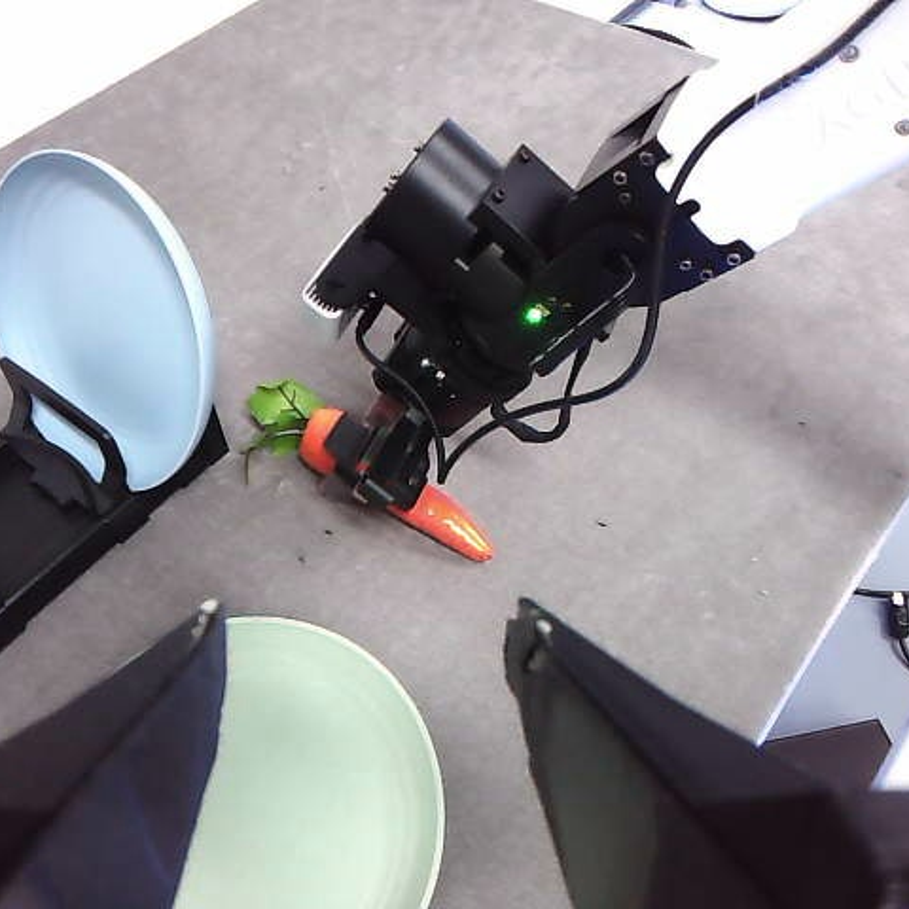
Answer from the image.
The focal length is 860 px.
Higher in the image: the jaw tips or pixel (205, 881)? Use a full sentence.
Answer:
The jaw tips are higher in the image.
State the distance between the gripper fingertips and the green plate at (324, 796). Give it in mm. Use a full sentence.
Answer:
Measured from the fingertips, the green plate is 324 mm away.
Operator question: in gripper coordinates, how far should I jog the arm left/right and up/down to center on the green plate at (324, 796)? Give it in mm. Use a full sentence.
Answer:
It's 22 mm left and 234 mm down in the gripper's frame.
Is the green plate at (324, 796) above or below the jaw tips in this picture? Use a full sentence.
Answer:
The green plate at (324, 796) appears below the jaw tips in the picture.
